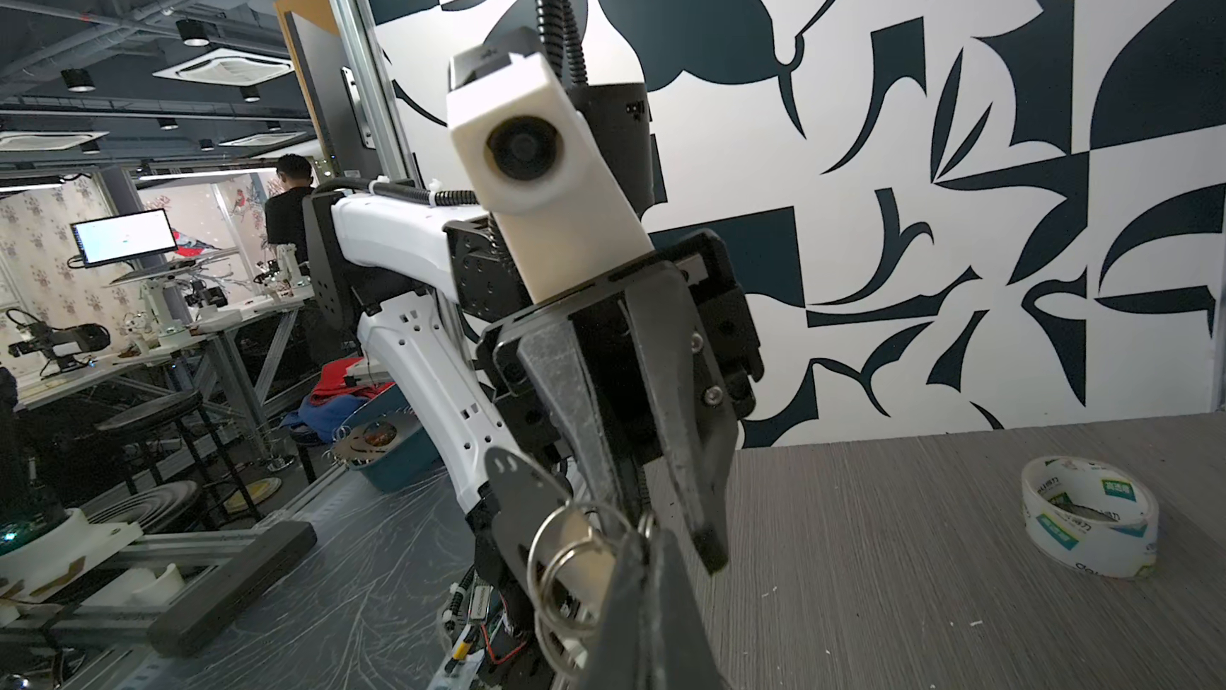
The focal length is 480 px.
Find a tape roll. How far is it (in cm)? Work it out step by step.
Location: (1077, 532)
Endpoints: (1080, 570), (1097, 461)
Span in pixels = √((1097 − 1080)² + (570 − 461)²) = 110 px
Actual span ≈ 9.7 cm
Distance = focal length × actual span / span in pixels = 480 × 9.7 / 110 = 42.3 cm
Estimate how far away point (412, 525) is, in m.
0.651
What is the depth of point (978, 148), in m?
0.568
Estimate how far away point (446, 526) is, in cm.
63.1
